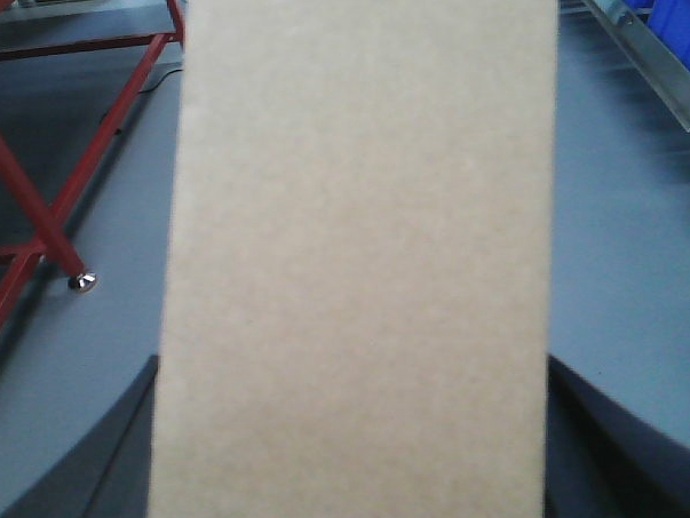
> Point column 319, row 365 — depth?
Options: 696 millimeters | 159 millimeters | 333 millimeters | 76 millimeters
76 millimeters
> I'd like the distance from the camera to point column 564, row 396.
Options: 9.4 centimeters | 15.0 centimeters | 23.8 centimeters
9.4 centimeters
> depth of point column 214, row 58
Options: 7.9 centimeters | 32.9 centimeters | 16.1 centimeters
7.9 centimeters
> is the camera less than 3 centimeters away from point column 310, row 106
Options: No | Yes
No
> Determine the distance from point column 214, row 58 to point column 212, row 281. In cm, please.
3.1 centimeters.
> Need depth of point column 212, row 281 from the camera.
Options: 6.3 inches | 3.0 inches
3.0 inches
